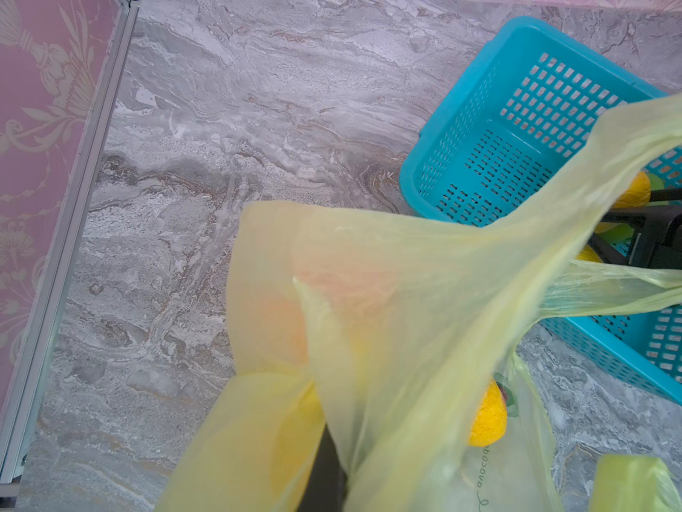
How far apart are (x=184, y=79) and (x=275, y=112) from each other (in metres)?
0.13

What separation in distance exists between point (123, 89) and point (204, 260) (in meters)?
0.25

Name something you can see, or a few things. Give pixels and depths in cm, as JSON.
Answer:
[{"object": "bag", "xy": [480, 483], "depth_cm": 27.3}]

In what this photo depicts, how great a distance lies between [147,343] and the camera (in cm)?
30.4

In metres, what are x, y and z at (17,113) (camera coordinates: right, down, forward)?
(-0.364, -0.150, 0.331)

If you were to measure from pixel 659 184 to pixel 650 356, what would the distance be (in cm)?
18.4

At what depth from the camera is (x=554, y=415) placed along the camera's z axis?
0.30m

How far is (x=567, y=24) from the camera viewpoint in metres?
0.45

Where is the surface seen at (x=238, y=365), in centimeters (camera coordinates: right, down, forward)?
(-10.5, 10.5, 30.1)

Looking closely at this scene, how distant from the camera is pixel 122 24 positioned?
43.4 cm

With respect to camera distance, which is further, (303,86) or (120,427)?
(303,86)

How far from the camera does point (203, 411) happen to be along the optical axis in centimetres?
29.0

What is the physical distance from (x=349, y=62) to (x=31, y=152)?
16.15 inches

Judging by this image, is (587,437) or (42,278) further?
(42,278)

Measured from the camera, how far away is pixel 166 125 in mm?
371

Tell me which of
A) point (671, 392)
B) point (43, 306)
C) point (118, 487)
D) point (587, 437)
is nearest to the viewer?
point (671, 392)

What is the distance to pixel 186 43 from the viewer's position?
0.41 m

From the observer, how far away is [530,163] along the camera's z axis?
0.38 meters
